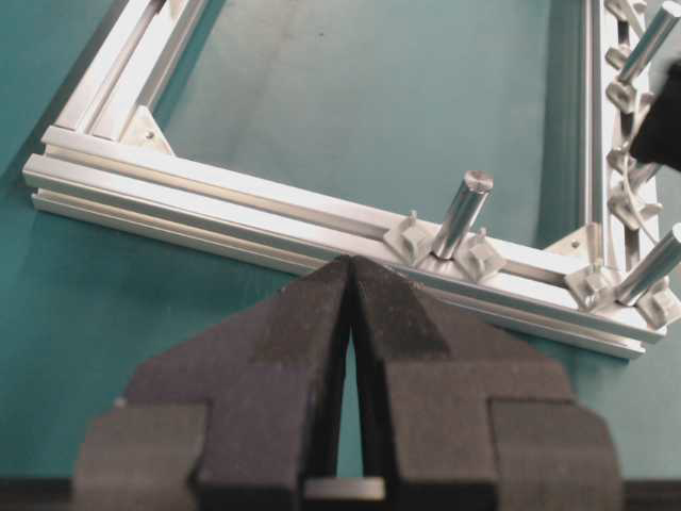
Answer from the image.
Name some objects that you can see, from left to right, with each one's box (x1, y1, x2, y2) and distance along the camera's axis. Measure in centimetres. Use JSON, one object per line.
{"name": "white plastic clip", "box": [383, 211, 434, 266], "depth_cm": 31.3}
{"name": "silver metal rod", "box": [432, 171, 494, 260], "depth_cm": 27.4}
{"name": "white plastic clip", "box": [454, 228, 506, 282], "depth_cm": 31.3}
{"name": "white plastic clip", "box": [565, 259, 620, 311], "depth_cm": 31.2}
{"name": "silver metal rod", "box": [578, 1, 598, 226], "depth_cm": 37.3}
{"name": "white plastic clip", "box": [605, 45, 631, 70], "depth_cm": 40.3}
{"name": "white plastic clip", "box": [608, 183, 663, 231], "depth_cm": 34.7}
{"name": "silver metal rod", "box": [616, 224, 681, 306], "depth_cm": 28.1}
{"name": "silver metal rod", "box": [629, 163, 662, 192], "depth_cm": 34.6}
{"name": "white plastic clip", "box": [636, 277, 681, 329], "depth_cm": 31.4}

